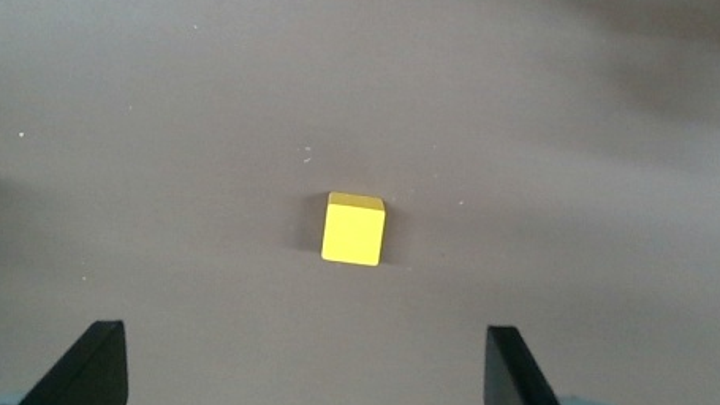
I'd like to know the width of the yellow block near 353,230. 48 mm
